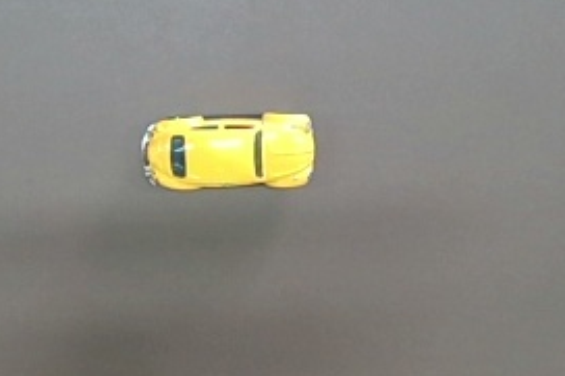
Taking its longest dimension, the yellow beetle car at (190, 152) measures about 0.11 m.
